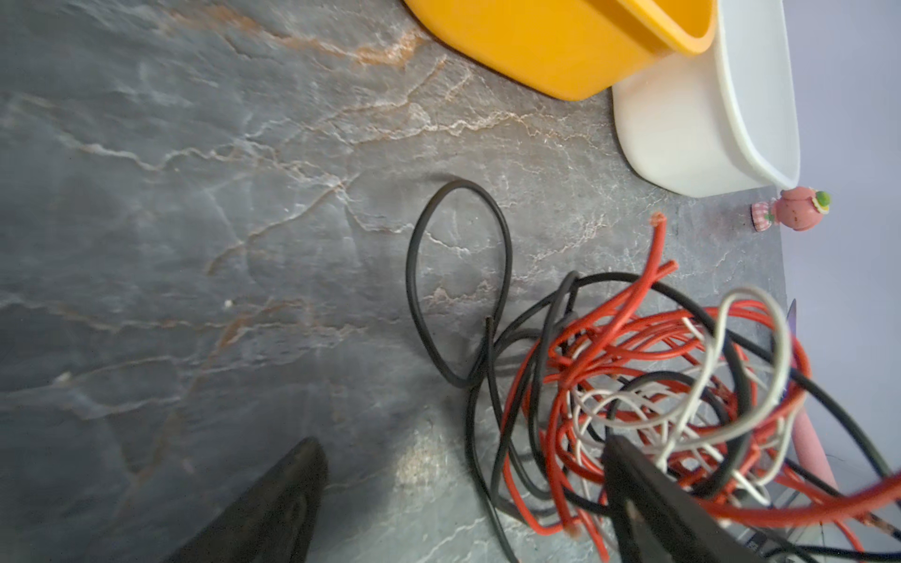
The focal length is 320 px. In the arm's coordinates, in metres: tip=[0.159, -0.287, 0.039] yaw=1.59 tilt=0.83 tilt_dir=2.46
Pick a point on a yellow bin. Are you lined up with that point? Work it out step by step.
Yellow bin: at (564, 45)
Spot straight below the gripper: (408, 433)
Error right in the image ≈ 0.048 m
Error up in the image ≈ 0.143 m
Image right, in the arm's axes = (cos(yaw), sin(yaw)) = (cos(1.59), sin(1.59)) = (-0.019, 1.000)
Image up, in the arm's axes = (-sin(yaw), cos(yaw)) = (-1.000, -0.019)
Move = error right × image right + error up × image up = 0.048 × (-0.019, 1.000) + 0.143 × (-1.000, -0.019) = (-0.144, 0.045) m
Target = tip + move = (0.159, -0.287) + (-0.144, 0.045) = (0.015, -0.242) m
Distance to move = √((-0.144)² + 0.045²) = 0.151 m
Lined up (within 0.02 m)? 0.151 ≥ 0.02, so no
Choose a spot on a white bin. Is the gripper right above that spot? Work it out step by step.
White bin: at (705, 118)
Spot straight below the gripper: (408, 433)
Error right in the image ≈ 0.143 m
Error up in the image ≈ 0.137 m
Image right, in the arm's axes = (cos(yaw), sin(yaw)) = (cos(1.59), sin(1.59)) = (-0.019, 1.000)
Image up, in the arm's axes = (-sin(yaw), cos(yaw)) = (-1.000, -0.019)
Move = error right × image right + error up × image up = 0.143 × (-0.019, 1.000) + 0.137 × (-1.000, -0.019) = (-0.140, 0.140) m
Target = tip + move = (0.159, -0.287) + (-0.140, 0.140) = (0.019, -0.147) m
Distance to move = √((-0.140)² + 0.140²) = 0.198 m
Lined up (within 0.02 m)? 0.198 ≥ 0.02, so no
